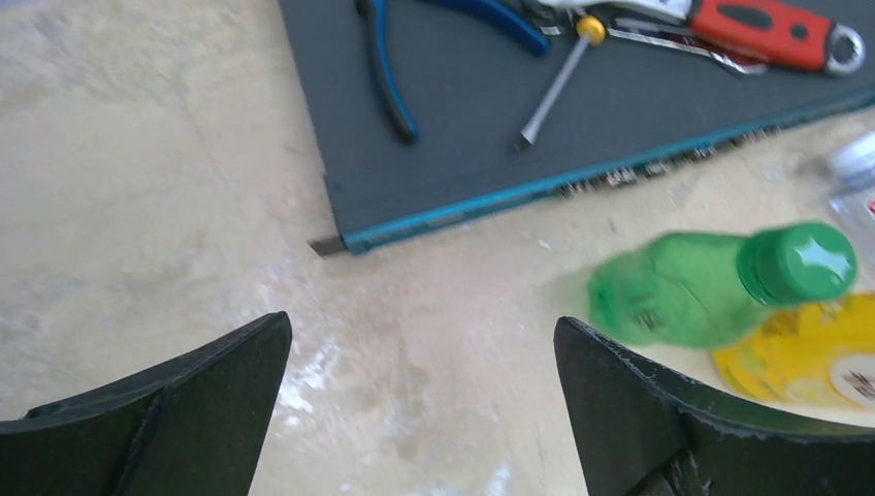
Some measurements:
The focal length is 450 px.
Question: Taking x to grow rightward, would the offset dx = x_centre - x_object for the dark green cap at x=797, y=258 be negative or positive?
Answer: Negative.

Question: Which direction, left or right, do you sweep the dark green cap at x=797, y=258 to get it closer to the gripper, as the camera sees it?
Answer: Left.

